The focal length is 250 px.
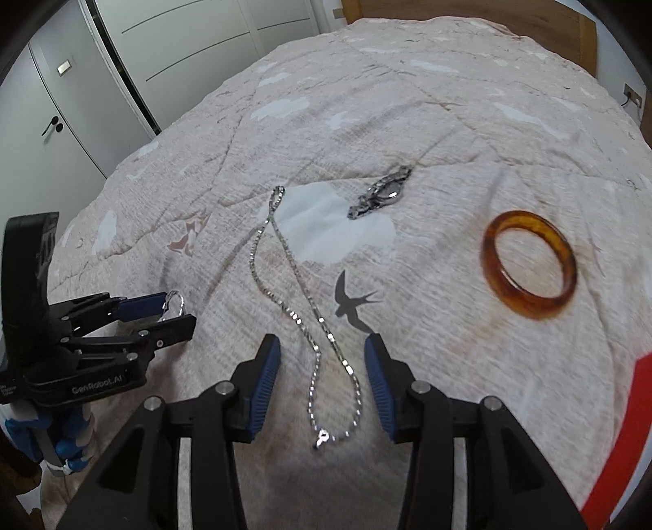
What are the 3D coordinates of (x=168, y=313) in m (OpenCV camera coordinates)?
(-0.119, 0.030, 0.165)

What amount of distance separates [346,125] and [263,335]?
0.739ft

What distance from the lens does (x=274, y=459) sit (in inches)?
4.05

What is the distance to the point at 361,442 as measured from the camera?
10.0 centimetres

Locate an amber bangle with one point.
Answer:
[530,263]

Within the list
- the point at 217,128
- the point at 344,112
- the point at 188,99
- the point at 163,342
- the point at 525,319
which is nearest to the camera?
the point at 525,319

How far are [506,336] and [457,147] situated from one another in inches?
6.85

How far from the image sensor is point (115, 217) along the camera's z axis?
0.915 ft

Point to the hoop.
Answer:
(175, 300)

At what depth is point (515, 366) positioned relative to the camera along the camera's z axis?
94 millimetres

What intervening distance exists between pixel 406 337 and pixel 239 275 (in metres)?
0.11

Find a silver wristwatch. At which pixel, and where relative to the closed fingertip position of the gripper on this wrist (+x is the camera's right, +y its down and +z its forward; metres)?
(380,196), offset (0.041, -0.094, 0.044)

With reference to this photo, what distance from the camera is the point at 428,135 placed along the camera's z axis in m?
0.20

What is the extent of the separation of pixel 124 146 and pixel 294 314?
113.4 centimetres

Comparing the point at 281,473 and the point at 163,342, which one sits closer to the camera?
the point at 281,473

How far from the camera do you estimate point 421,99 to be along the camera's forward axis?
0.26 m

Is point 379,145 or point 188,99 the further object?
point 188,99

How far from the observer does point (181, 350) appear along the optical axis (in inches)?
5.88

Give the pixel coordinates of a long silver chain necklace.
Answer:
(322, 320)

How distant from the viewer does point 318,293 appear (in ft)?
0.47

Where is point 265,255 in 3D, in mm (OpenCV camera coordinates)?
(-38, -13, 166)
